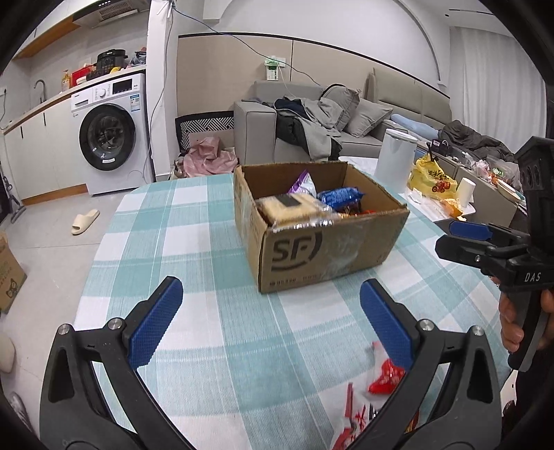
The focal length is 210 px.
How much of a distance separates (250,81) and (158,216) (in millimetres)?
1748

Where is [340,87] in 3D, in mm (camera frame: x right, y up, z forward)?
(576, 1073, 1460)

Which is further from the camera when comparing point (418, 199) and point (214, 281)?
point (418, 199)

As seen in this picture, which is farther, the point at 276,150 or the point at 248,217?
the point at 276,150

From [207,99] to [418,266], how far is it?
194.9 centimetres

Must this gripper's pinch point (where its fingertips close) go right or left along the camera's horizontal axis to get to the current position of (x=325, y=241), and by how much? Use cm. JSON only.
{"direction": "right", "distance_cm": 5.8}

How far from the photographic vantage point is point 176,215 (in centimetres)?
38.2

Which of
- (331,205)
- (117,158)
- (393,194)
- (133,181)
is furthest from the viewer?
(133,181)

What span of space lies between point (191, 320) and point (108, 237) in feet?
0.81

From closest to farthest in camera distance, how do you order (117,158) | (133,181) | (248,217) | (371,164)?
(248,217) < (371,164) < (117,158) < (133,181)

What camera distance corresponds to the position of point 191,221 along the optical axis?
1.219 ft

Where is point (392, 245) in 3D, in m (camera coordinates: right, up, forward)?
(0.180, -0.042, 0.277)

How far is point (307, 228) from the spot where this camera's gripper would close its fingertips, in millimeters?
82

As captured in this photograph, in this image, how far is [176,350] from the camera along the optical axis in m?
0.18

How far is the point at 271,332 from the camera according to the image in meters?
0.21

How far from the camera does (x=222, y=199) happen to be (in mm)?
437

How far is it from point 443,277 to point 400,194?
0.55 meters

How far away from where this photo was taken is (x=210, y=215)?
38.8 centimetres

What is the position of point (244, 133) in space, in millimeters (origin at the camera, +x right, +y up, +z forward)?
(-162, 519, 1246)

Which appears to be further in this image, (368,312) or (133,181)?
(133,181)

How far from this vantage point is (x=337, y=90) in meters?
1.47

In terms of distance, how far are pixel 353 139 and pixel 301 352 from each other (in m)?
1.62

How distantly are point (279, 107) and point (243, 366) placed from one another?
158.5cm

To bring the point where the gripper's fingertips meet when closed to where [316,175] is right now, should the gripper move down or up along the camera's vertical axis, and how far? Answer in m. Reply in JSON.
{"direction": "up", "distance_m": 0.105}

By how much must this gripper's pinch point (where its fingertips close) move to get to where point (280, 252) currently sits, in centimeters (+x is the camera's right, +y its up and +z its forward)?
(1.0, -0.1, 8.0)

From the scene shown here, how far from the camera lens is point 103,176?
3.961 feet

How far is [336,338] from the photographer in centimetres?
20.2
